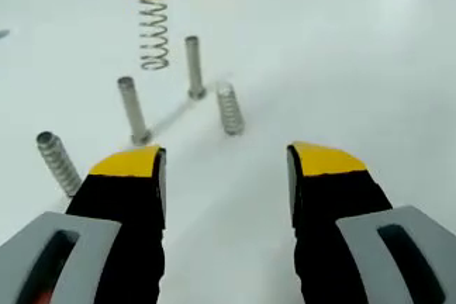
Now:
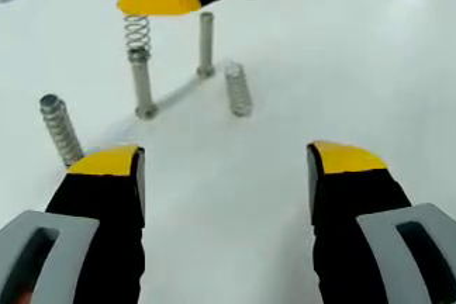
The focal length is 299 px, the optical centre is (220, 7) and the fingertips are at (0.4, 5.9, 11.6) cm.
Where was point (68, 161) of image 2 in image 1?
[69, 191]
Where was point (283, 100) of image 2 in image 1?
[275, 114]
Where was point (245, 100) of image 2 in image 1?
[236, 118]
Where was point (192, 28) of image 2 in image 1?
[179, 52]
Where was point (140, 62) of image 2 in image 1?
[129, 91]
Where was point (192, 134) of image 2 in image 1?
[188, 156]
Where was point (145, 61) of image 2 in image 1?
[134, 89]
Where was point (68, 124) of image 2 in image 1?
[65, 158]
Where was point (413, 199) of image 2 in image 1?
[393, 201]
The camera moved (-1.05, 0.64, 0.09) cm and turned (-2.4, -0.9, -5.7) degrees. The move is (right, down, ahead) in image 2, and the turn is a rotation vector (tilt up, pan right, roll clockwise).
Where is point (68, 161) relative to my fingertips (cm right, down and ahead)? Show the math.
Match in image 1: (69, 191)
Lens distortion: too large to triangulate
Depth ≈ 15.4 cm
Right of the camera ≈ -9.7 cm
Down from the camera ≈ 9.8 cm
From the fingertips = (right, down, depth) - fingertips = (-9.7, 9.8, 15.4) - (0.4, 5.9, 11.6) = (-10.1, 3.9, 3.8) cm
Is that point where the fingertips would close? no
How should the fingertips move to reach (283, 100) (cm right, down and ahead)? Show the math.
Match in image 1: (275, 114)
Lens distortion: small
Without the rotation = (275, 114) rotated by (2.4, 0.9, 5.7) degrees = (269, 105)
Parallax in x = 269 - 283 = -14 px
Pixels from centre = 269 - 220 = 49 px
Depth = (focal length * move right - pixels from centre * move ahead) / parallax = (299 * (-1.05) - 49 * 0.09) / (-14) = (-313.95 - 4.41) / (-14) = -318.36 / (-14) = 22.7 cm
Right of the camera ≈ 5.1 cm
Down from the camera ≈ 7.5 cm
From the fingertips = (right, down, depth) - fingertips = (5.1, 7.5, 22.7) - (0.4, 5.9, 11.6) = (4.7, 1.6, 11.1) cm
Is that point where the fingertips would close? no
